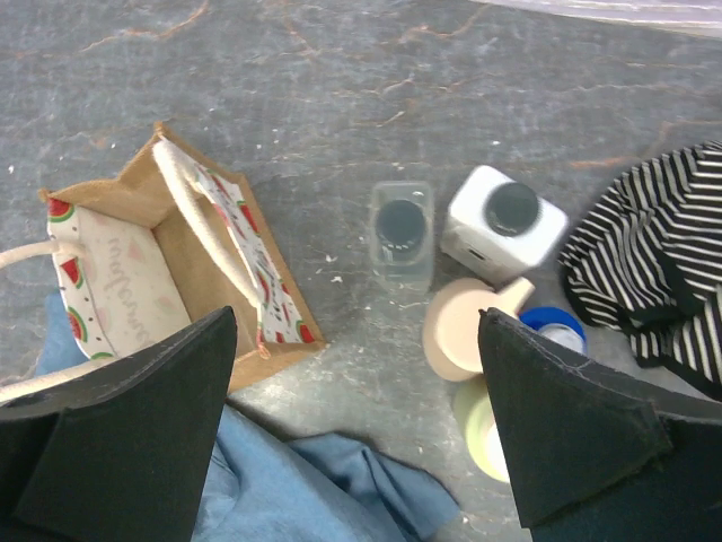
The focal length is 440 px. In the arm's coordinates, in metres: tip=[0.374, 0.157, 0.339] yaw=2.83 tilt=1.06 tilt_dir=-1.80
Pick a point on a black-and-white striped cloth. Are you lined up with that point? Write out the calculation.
Black-and-white striped cloth: at (640, 260)
Spot straight below the gripper: (401, 339)
Error right in the image ≈ 0.225 m
Error up in the image ≈ 0.070 m
Image right, in the arm's axes = (cos(yaw), sin(yaw)) = (cos(2.83), sin(2.83)) = (-0.952, 0.307)
Image up, in the arm's axes = (-sin(yaw), cos(yaw)) = (-0.307, -0.952)
Move = error right × image right + error up × image up = 0.225 × (-0.952, 0.307) + 0.070 × (-0.307, -0.952) = (-0.236, 0.002) m
New position = tip + move = (0.374, 0.157) + (-0.236, 0.002) = (0.138, 0.159) m
Distance to move = √((-0.236)² + 0.002²) = 0.236 m
Lined up (within 0.02 m)? 0.236 ≥ 0.02, so no
